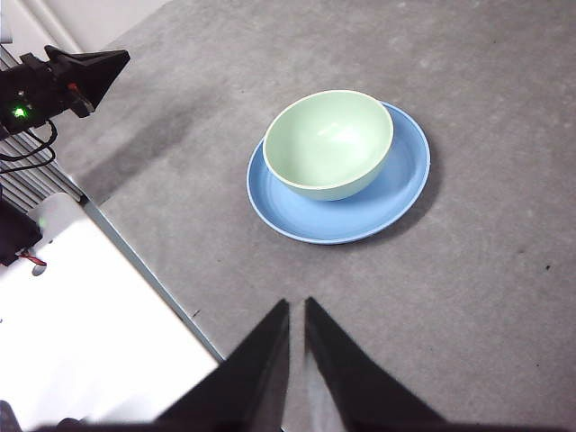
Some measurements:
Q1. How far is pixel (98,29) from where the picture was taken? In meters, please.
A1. 1.287 m.

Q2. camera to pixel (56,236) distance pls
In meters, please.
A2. 0.507 m.

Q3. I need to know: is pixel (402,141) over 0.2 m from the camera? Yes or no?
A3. Yes.

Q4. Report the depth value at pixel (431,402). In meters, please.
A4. 0.319 m.

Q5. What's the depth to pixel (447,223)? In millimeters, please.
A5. 394 mm.

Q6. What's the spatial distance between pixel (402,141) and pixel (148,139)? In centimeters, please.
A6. 34.8 cm.

